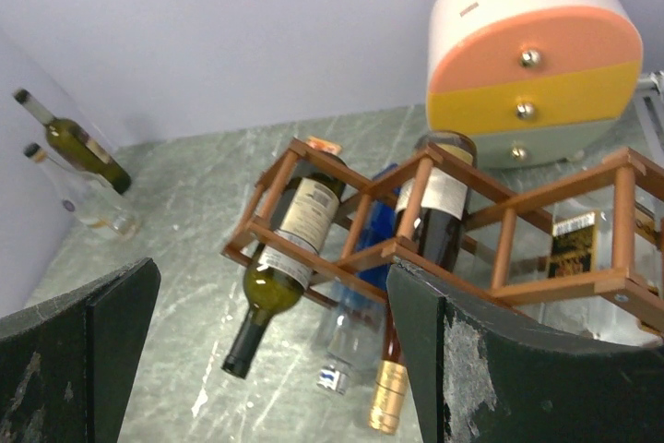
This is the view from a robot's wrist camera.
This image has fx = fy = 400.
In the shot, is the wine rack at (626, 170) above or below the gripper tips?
Above
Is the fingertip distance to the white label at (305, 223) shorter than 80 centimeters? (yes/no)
Yes
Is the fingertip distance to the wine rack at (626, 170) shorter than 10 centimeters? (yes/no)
No
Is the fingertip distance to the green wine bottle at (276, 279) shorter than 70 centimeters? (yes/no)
Yes
